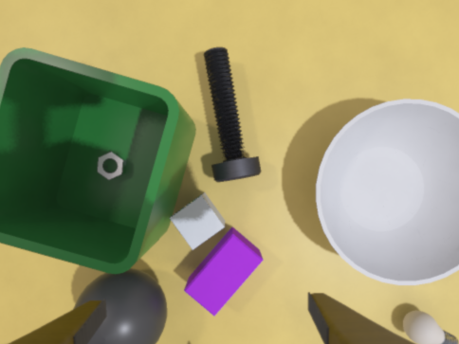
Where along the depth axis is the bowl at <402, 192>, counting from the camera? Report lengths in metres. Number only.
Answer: 0.254
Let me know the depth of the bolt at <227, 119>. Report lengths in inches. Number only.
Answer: 9.1
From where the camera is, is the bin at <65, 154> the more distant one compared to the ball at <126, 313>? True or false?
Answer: True
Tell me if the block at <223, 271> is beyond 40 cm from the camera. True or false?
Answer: False
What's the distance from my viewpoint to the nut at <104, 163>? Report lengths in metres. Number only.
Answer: 0.249
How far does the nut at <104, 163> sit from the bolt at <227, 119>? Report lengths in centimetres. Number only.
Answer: 10.7
